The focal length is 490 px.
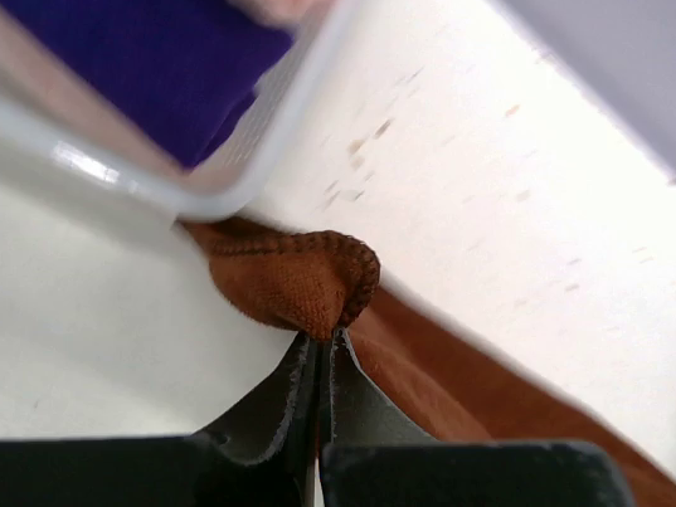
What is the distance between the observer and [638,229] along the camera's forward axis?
0.539 metres

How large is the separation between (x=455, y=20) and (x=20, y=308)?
43.7 centimetres

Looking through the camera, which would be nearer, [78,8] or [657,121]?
[78,8]

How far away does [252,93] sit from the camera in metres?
0.270

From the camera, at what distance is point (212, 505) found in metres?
0.038

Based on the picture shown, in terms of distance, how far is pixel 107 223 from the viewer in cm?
33.6

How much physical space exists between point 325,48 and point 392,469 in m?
0.297

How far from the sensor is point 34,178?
0.323 metres

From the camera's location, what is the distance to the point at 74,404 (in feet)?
1.044

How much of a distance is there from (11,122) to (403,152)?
291 millimetres

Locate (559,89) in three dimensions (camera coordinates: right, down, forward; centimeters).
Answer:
(23.7, -17.5, 51.4)

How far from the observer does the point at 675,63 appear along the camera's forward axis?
467 mm

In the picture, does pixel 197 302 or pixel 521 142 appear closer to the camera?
pixel 197 302

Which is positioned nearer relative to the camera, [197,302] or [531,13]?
[197,302]

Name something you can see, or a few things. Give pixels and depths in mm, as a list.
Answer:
- purple roll (106, 37): 225 mm

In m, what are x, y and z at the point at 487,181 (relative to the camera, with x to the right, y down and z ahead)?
(0.143, -0.068, 0.463)

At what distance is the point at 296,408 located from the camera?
0.088m

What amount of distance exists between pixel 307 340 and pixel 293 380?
0.102 ft
